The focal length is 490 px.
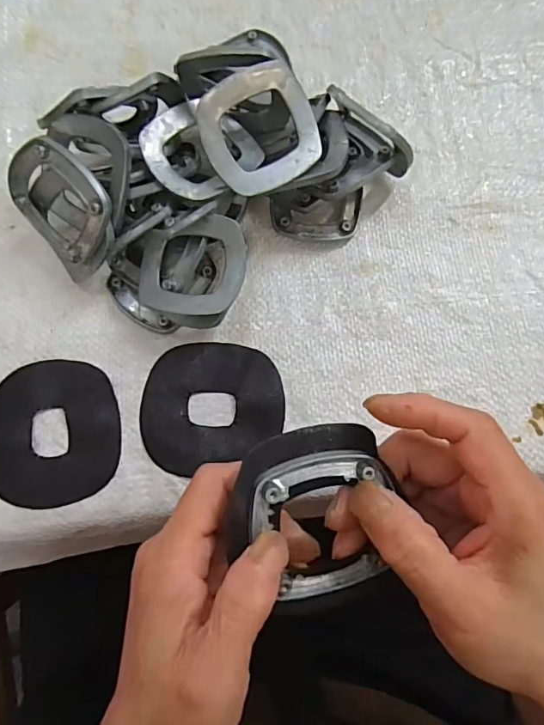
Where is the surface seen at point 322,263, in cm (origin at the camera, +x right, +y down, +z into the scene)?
(3.2, -6.2, 30.3)

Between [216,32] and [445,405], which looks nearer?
[445,405]

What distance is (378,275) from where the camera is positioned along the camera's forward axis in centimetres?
30.1

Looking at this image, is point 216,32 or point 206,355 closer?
point 206,355

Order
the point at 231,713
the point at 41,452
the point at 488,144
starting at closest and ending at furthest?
the point at 231,713 → the point at 41,452 → the point at 488,144

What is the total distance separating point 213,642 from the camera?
16.6 cm

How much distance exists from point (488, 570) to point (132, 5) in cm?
40.3

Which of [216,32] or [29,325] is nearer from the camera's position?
[29,325]

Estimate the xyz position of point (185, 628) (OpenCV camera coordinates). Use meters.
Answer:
(-0.031, 0.094, 0.176)

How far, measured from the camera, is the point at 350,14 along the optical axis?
13.17 inches

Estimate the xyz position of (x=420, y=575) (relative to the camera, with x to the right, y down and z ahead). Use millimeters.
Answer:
(52, 75, 176)

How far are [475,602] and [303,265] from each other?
0.20 meters

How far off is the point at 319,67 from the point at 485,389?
0.787 feet

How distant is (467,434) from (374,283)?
14.3 cm

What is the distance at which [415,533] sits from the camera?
181 mm

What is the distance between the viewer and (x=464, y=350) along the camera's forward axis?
0.29m

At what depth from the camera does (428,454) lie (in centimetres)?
20.1

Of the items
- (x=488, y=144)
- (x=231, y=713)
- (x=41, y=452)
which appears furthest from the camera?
(x=488, y=144)

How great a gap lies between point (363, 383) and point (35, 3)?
341 mm

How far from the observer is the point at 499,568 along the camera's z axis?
0.18 metres

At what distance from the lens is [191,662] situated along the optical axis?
0.17 metres

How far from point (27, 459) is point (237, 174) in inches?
7.78

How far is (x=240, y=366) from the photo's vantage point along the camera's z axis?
289 mm
